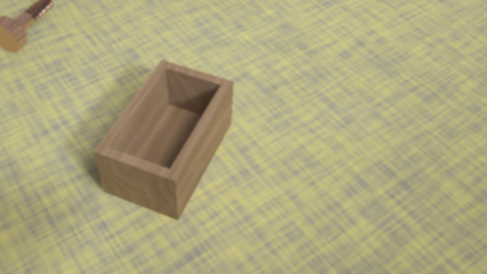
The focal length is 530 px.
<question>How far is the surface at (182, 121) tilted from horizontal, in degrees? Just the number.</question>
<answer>0</answer>
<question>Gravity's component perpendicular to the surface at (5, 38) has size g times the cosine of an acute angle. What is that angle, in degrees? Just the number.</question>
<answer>90</answer>
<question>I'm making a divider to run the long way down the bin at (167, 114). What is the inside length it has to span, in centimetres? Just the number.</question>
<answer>7.6</answer>
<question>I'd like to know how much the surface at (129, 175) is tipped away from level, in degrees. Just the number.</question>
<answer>90</answer>
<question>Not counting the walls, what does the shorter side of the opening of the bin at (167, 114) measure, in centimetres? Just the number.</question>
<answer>4.1</answer>
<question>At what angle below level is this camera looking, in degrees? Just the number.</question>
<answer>50</answer>
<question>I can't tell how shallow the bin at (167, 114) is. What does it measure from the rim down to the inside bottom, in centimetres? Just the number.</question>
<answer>3.6</answer>
